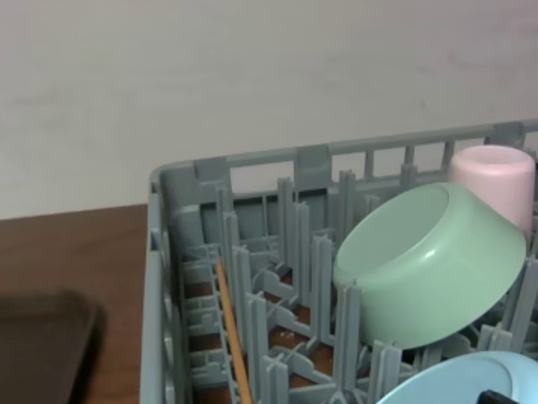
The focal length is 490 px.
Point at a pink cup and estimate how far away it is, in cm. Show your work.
Location: (492, 169)
Opposite edges: (464, 149), (533, 201)
Apparent span = √((533 − 464)² + (201 − 149)²) = 86 px
Actual span ≈ 6.2 cm
Distance = focal length × actual span ÷ apparent span = 490 × 6.2 ÷ 86 = 35.3 cm
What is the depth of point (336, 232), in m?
0.468
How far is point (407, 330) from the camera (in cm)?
28.7
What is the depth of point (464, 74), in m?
0.562
